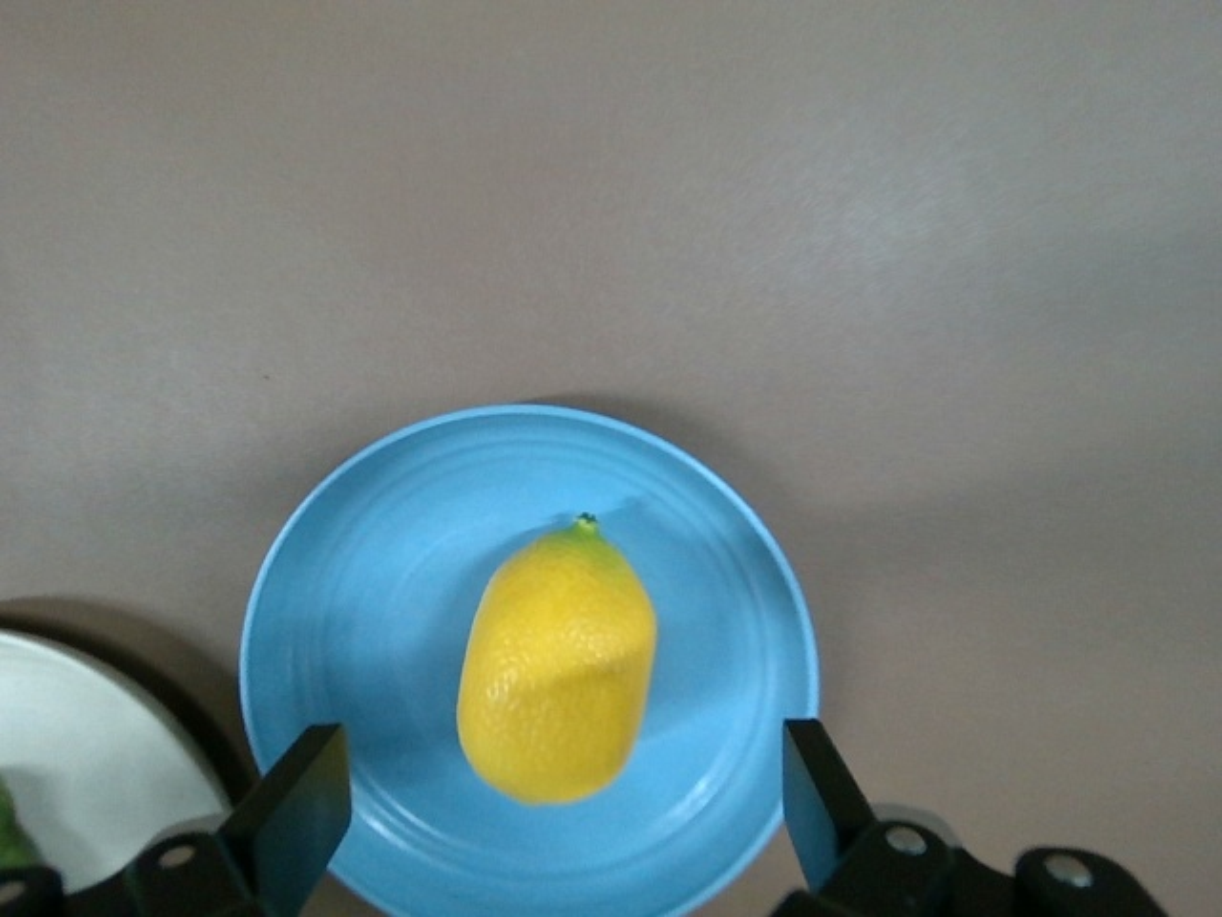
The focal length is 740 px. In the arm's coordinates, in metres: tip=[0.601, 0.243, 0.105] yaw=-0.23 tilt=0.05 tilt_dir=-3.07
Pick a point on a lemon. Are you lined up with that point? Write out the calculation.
Lemon: pixel (554, 688)
Spot straight below the gripper: (584, 648)
Offset right in the picture ≈ -0.008 m
Offset up in the picture ≈ -0.010 m
Picture right, in the arm's axes = (cos(yaw), sin(yaw)) = (cos(-0.23), sin(-0.23)) = (0.974, -0.228)
Picture up, in the arm's axes = (-sin(yaw), cos(yaw)) = (0.228, 0.974)
Move = offset right × picture right + offset up × picture up = -0.008 × (0.974, -0.228) + (-0.010) × (0.228, 0.974) = (-0.010, -0.008) m
Target = tip + move = (0.601, 0.243) + (-0.010, -0.008) = (0.591, 0.235) m
Distance to move = √((-0.010)² + (-0.008)²) = 0.013 m
Lined up (within 0.02 m)? 0.013 < 0.02, so yes
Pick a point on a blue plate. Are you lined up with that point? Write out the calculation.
Blue plate: pixel (375, 574)
Spot straight below the gripper: (584, 648)
Offset right in the picture ≈ -0.078 m
Offset up in the picture ≈ 0.008 m
Picture right, in the arm's axes = (cos(yaw), sin(yaw)) = (cos(-0.23), sin(-0.23)) = (0.974, -0.228)
Picture up, in the arm's axes = (-sin(yaw), cos(yaw)) = (0.228, 0.974)
Move = offset right × picture right + offset up × picture up = -0.078 × (0.974, -0.228) + 0.008 × (0.228, 0.974) = (-0.074, 0.026) m
Target = tip + move = (0.601, 0.243) + (-0.074, 0.026) = (0.527, 0.269) m
Distance to move = √((-0.074)² + 0.026²) = 0.078 m
Lined up (within 0.02 m)? 0.078 ≥ 0.02, so no
